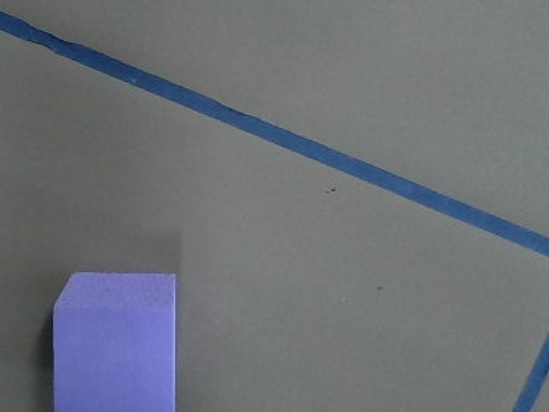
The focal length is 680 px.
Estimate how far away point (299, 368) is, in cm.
40.0
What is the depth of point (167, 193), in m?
0.391
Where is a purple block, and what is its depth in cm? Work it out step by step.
Location: (114, 320)
Endpoints: (55, 347), (174, 347)
Size in the image = 174 − 55 = 119 px
Physical size ≈ 5.9 cm
Distance = focal length × physical size ÷ size in the image = 680 × 5.9 ÷ 119 = 33.7 cm
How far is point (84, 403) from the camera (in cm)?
33.8
